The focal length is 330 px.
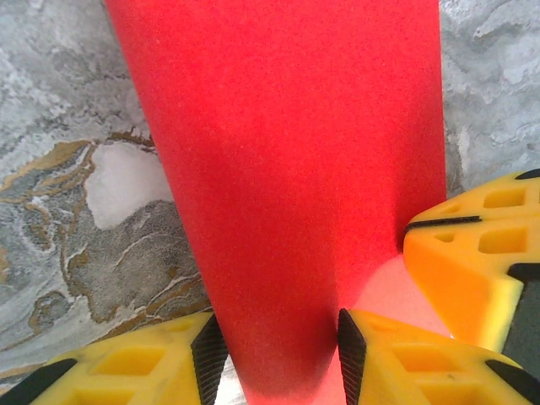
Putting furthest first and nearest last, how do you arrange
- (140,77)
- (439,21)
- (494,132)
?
1. (494,132)
2. (439,21)
3. (140,77)

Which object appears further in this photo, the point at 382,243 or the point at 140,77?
the point at 382,243

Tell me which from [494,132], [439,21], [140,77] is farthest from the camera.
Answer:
[494,132]

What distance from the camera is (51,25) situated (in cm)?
6.1

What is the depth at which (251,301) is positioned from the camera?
3.25 inches

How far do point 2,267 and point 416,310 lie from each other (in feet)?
0.411

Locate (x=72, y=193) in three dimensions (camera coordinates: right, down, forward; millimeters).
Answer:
(-42, -2, 69)

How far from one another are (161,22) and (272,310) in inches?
2.74

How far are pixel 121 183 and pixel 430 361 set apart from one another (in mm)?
77

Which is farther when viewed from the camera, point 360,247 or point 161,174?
point 360,247

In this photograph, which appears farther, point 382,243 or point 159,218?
point 382,243

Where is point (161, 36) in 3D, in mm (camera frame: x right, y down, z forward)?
(-21, -31, 61)

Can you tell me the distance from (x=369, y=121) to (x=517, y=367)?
63 mm

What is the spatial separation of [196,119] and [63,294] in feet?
0.163

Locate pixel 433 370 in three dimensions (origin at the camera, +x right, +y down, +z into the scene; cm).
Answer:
(3.3, 3.5, 6.7)

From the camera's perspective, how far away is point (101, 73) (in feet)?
0.216

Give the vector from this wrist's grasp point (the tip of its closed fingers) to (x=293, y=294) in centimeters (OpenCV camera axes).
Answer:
(0.4, -1.1, -0.4)

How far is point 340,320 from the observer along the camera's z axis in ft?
0.298

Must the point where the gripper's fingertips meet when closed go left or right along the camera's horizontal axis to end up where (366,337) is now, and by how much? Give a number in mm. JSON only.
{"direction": "right", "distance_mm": 19}

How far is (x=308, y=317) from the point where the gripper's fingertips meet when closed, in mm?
9

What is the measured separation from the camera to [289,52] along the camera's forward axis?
0.239 ft

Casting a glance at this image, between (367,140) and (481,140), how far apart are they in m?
0.054

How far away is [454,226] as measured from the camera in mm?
96

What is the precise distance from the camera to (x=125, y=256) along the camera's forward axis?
0.077 metres

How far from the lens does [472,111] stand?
0.110 m

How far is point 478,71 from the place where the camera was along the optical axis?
0.106 meters

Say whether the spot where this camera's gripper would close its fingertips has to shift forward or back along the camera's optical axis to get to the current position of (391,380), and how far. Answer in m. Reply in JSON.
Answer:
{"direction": "back", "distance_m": 0.036}
